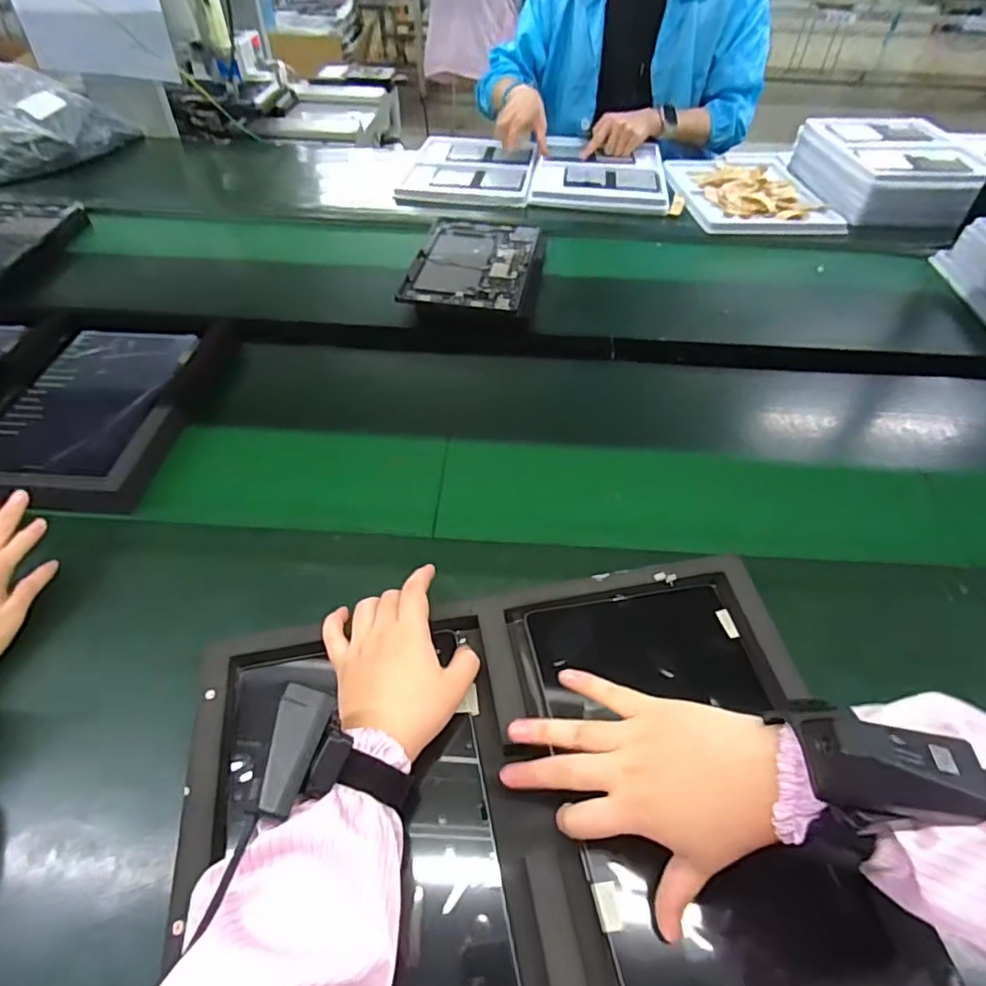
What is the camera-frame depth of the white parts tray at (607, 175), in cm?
112.5
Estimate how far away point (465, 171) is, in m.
1.14
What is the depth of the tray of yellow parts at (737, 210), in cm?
110.4
